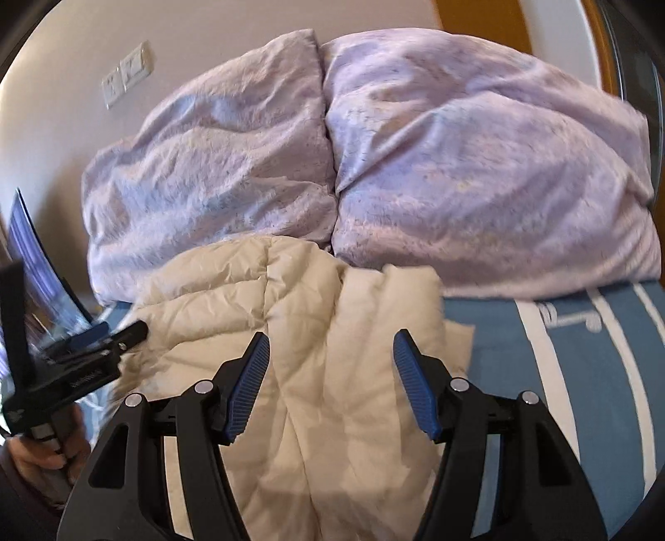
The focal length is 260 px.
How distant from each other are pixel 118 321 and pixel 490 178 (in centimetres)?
69.9

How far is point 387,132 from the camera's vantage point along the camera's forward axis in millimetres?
234

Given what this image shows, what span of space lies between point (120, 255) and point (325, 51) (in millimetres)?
544

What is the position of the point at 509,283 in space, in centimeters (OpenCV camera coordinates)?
(20.8, 1.5, 24.9)

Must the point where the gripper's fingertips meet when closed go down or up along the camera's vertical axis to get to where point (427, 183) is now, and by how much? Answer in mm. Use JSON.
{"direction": "up", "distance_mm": 128}

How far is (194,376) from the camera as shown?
0.496ft

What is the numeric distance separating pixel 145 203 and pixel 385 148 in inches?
16.11

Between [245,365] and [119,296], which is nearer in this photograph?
[245,365]

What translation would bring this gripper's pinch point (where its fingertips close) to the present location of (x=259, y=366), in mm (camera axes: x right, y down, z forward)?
(-31, 4, -30)

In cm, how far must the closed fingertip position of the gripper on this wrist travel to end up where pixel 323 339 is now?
4.2

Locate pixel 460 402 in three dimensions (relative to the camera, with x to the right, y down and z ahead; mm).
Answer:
(40, 41, 65)

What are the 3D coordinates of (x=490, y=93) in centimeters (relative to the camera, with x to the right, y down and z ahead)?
(16.9, -18.8, 18.5)

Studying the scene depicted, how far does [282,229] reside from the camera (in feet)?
1.06

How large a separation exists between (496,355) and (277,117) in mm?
373

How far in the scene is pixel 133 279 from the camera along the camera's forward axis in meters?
0.41

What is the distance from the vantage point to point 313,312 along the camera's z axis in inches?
6.85

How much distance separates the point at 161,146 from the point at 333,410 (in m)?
0.45

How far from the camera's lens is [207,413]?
0.211ft

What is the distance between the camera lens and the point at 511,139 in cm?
18.2

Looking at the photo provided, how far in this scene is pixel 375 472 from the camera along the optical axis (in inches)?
3.85

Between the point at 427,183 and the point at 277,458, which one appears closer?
the point at 277,458

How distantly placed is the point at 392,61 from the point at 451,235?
20.5cm

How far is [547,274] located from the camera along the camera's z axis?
22.2cm

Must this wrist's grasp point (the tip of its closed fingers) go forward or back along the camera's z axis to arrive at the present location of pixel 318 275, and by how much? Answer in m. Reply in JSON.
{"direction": "forward", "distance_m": 0.064}

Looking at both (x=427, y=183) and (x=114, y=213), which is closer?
(x=427, y=183)

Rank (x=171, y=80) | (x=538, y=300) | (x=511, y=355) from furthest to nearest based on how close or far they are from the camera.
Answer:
(x=171, y=80) → (x=538, y=300) → (x=511, y=355)

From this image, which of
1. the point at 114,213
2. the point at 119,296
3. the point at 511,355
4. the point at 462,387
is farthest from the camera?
the point at 119,296
